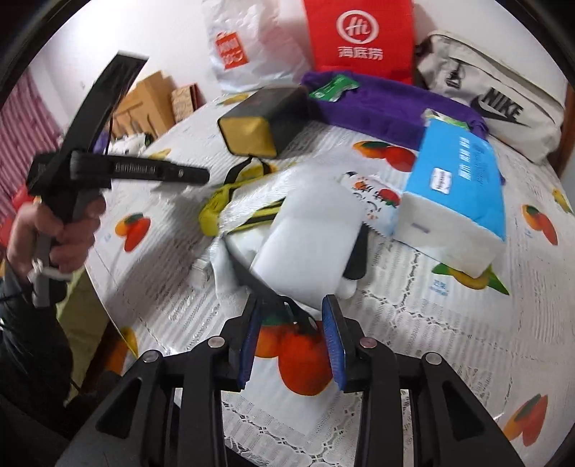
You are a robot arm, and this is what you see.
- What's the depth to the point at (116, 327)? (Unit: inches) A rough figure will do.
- ~6 in.
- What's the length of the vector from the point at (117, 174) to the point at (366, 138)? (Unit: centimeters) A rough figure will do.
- ~28 cm.
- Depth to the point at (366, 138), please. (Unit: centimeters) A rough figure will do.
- ~26 cm.
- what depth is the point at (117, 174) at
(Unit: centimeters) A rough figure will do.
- ~11 cm.
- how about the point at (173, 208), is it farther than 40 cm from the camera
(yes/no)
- No.
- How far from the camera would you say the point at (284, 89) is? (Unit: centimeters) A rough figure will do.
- ~26 cm.
